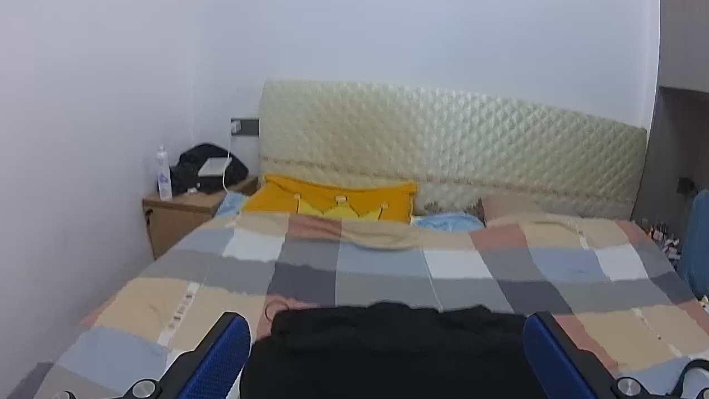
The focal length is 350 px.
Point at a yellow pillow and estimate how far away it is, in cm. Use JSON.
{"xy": [285, 194], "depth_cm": 125.0}
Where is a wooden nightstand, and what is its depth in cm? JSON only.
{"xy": [173, 219], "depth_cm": 124.6}
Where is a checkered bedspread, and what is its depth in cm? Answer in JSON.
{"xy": [611, 288], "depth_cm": 90.8}
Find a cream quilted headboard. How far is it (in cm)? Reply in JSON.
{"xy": [465, 146], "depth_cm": 134.8}
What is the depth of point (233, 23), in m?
1.331
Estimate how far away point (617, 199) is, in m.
1.319
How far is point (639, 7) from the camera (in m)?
1.101
